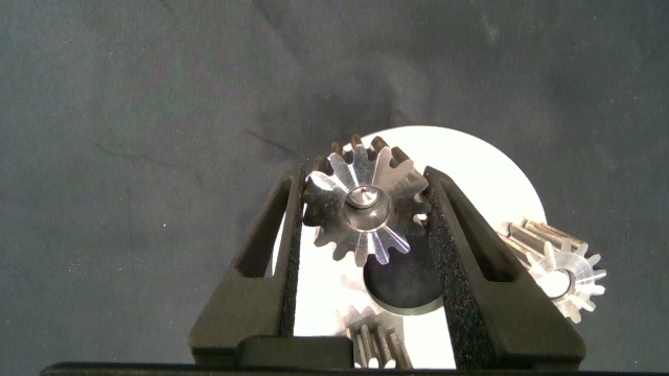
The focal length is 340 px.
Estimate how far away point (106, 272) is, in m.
0.17
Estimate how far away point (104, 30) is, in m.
0.14
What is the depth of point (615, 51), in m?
0.16
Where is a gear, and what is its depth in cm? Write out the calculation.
Location: (366, 186)
Endpoints: (366, 149), (366, 260)
Size in pixels = 260 − 149 = 111 px
Real size ≈ 3.8 cm
Distance = focal length × real size ÷ size in pixels = 340 × 3.8 ÷ 111 = 11.6 cm
